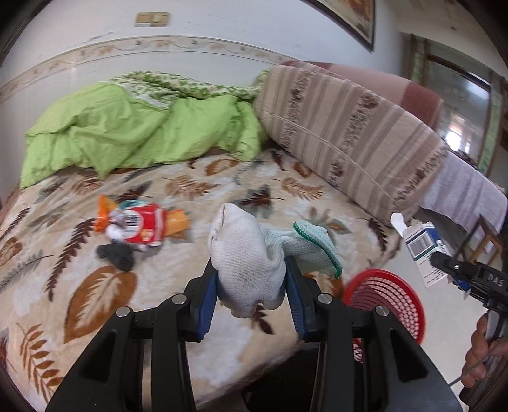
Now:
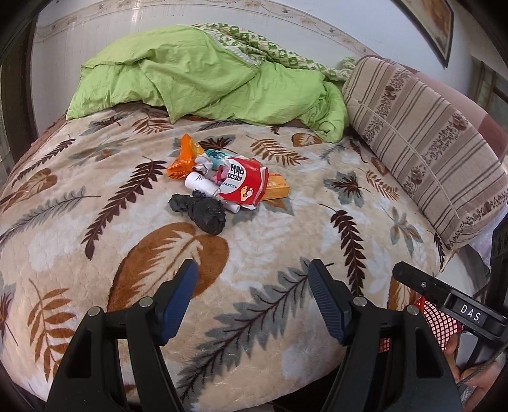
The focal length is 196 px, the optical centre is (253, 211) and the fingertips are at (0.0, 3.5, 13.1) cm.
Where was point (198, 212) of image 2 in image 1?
[112, 256]
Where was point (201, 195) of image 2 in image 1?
[115, 242]
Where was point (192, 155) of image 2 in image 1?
[107, 211]
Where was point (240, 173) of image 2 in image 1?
[137, 220]
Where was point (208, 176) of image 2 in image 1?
[122, 225]
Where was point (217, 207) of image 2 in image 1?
[125, 249]
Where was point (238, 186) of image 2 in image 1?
[138, 230]
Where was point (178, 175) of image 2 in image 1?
[102, 229]
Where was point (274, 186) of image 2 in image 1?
[174, 221]
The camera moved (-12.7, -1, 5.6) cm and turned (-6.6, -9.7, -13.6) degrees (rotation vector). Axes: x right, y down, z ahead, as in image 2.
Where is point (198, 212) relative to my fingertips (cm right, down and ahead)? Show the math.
Match in image 1: (112, 256)
Lens distortion: too large to triangulate
Estimated depth ≈ 24.5 cm
Right of the camera ≈ -7.2 cm
Down from the camera ≈ 0.1 cm
Offset = (right, down, depth) - fingertips = (-7.2, 0.1, 24.5) - (0.0, 3.5, 13.1) = (-7.2, -3.4, 11.4) cm
Between the fingers? no
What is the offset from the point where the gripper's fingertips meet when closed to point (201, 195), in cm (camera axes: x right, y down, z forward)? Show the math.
Match in image 1: (115, 242)
Lens distortion: too large to triangulate
Estimated depth ≈ 26.3 cm
Right of the camera ≈ -7.2 cm
Down from the camera ≈ -2.2 cm
Offset = (right, down, depth) - fingertips = (-7.2, -2.2, 26.3) - (0.0, 3.5, 13.1) = (-7.2, -5.7, 13.2) cm
Between the fingers? no
